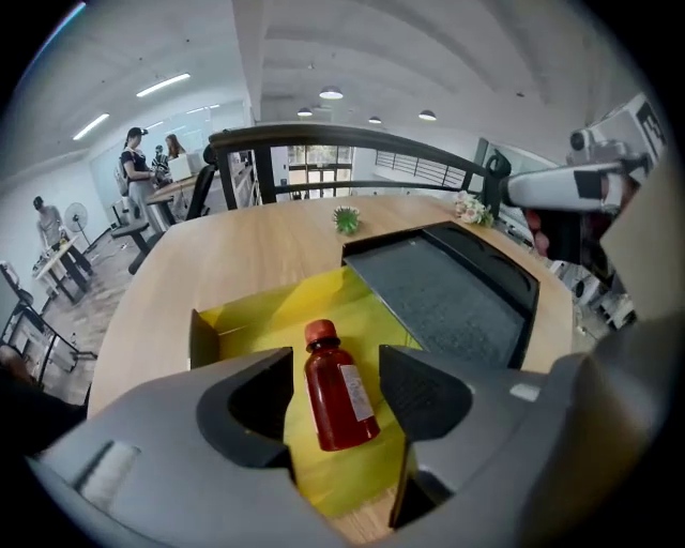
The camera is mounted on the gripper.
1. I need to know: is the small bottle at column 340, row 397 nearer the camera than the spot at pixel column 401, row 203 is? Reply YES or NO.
YES
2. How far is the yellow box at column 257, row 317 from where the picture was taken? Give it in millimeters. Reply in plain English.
Around 182mm.
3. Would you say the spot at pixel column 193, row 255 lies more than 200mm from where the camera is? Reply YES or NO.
YES
